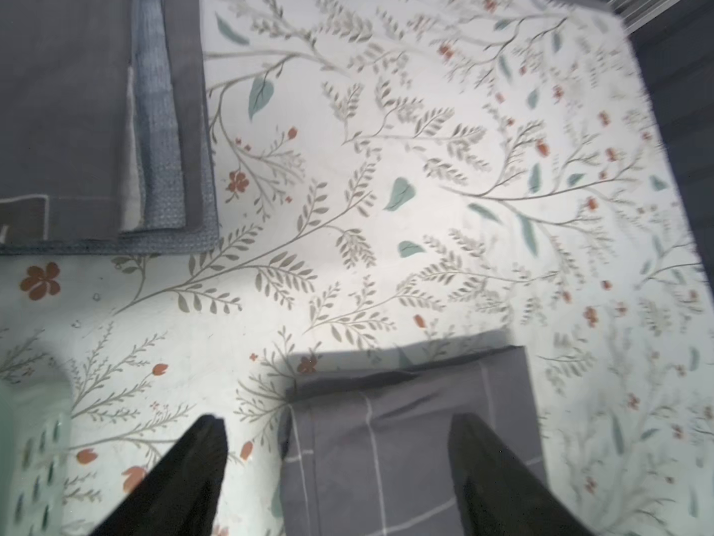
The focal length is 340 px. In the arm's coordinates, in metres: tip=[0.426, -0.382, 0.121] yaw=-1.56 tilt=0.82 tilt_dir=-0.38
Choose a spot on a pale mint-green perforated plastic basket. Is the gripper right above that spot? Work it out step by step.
Pale mint-green perforated plastic basket: pixel (21, 414)
Going straight down, the gripper lands at: (263, 384)
Error right in the picture ~ -0.082 m
Error up in the picture ~ 0.005 m (measured in the arm's xy plane; from this camera angle, the point appears below the landing spot)
Picture right, in the arm's axes = (cos(yaw), sin(yaw)) = (cos(-1.56), sin(-1.56)) = (0.011, -1.000)
Picture up, in the arm's axes = (-sin(yaw), cos(yaw)) = (1.000, 0.011)
Move = error right * picture right + error up * picture up = -0.082 * (0.011, -1.000) + 0.005 * (1.000, 0.011) = (0.004, 0.082) m
Goal = tip + move = (0.426, -0.382) + (0.004, 0.082) = (0.430, -0.300) m
Length of the move = sqrt(0.004**2 + 0.082**2) = 0.082 m
Lined up (within 0.02 m)? 0.082 >= 0.02, so no
